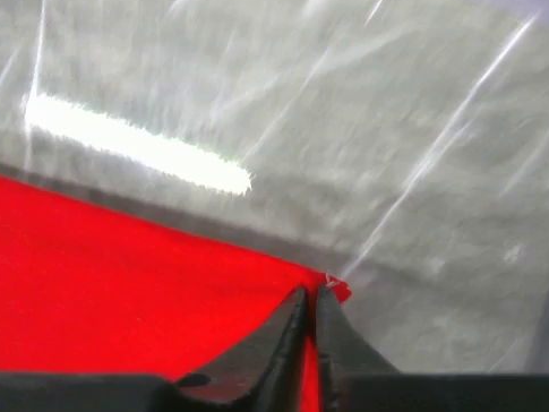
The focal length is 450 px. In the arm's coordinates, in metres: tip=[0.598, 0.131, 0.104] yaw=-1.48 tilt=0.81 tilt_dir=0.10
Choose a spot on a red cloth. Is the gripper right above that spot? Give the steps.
Red cloth: pixel (70, 285)
Spot straight below the gripper: (319, 268)
Error right in the image ≈ -0.131 m
Error up in the image ≈ -0.009 m
Image right, in the arm's axes = (cos(yaw), sin(yaw)) = (cos(-1.48), sin(-1.48)) = (0.091, -0.996)
Image up, in the arm's axes = (-sin(yaw), cos(yaw)) = (0.996, 0.091)
Move = error right · image right + error up · image up = -0.131 · (0.091, -0.996) + (-0.009) · (0.996, 0.091) = (-0.021, 0.130) m
Target = tip + move = (0.598, 0.131) + (-0.021, 0.130) = (0.577, 0.261) m
Distance to move = √((-0.021)² + 0.130²) = 0.132 m
Lined up (within 0.02 m)? 0.132 ≥ 0.02, so no
